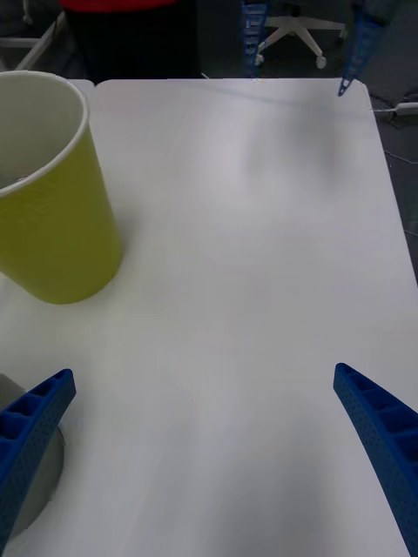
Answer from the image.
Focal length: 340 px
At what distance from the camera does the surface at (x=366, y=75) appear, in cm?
Approx. 216.2 centimeters
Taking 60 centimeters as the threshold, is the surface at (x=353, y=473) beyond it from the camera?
Nope
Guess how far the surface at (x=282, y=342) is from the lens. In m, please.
Approx. 0.440 meters
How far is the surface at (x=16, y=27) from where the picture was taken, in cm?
Approx. 268.6 centimeters
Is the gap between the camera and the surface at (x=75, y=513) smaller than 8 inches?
Nope
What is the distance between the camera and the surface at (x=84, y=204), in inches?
Approx. 14.4 inches
